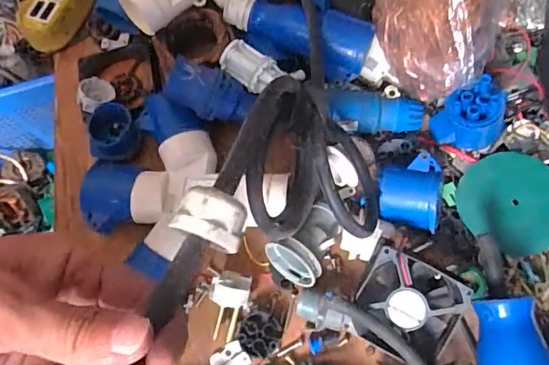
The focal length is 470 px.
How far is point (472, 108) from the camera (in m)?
0.407
